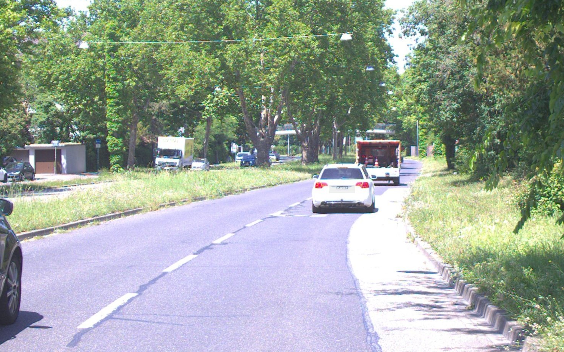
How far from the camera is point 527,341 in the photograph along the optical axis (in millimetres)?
10357

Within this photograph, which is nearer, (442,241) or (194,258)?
(194,258)

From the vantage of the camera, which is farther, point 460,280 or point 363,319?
point 460,280

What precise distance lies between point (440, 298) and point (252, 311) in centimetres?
269

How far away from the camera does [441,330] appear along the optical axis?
1216cm

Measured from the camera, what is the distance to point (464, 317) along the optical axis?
1337cm

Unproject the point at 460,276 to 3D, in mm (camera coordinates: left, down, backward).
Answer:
(-2222, 1240, -16257)

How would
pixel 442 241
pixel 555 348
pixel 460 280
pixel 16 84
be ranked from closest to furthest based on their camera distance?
pixel 555 348 < pixel 460 280 < pixel 442 241 < pixel 16 84

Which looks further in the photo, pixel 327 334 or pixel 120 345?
pixel 327 334

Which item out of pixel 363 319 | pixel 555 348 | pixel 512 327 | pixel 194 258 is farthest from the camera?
pixel 194 258

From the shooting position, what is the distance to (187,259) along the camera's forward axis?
2049 cm

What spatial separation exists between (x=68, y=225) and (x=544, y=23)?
18282 millimetres

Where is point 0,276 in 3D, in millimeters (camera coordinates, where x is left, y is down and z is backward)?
(2336, 826, -10905)

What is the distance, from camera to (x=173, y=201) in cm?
3979

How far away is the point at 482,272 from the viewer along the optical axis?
15.2m

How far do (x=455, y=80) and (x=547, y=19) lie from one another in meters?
38.3

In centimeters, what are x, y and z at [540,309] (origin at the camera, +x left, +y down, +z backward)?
(-229, 118, -1158)

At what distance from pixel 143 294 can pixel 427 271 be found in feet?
17.2

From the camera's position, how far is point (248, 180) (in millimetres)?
56671

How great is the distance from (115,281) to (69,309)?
334 centimetres

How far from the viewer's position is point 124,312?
13191 millimetres

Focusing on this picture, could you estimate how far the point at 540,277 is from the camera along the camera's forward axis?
13.8m

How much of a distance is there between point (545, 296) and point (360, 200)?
23.6 m
